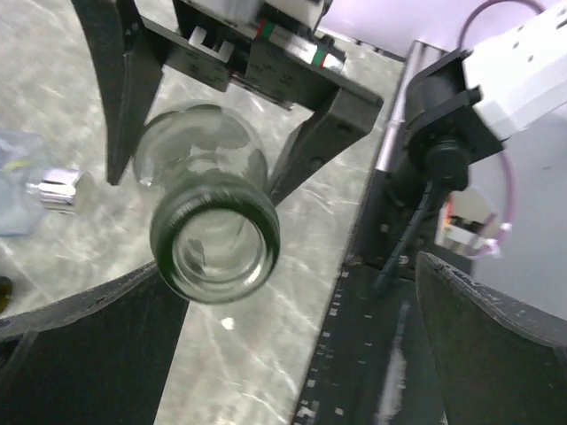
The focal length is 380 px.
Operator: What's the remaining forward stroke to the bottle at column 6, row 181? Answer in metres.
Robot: The bottle at column 6, row 181: 0.09 m.
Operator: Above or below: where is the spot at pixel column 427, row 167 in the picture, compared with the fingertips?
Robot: The spot at pixel column 427, row 167 appears above the fingertips in the picture.
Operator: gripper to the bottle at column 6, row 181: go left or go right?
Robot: left
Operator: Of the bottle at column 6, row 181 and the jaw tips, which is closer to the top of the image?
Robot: The bottle at column 6, row 181 is closer to the top edge than the jaw tips.
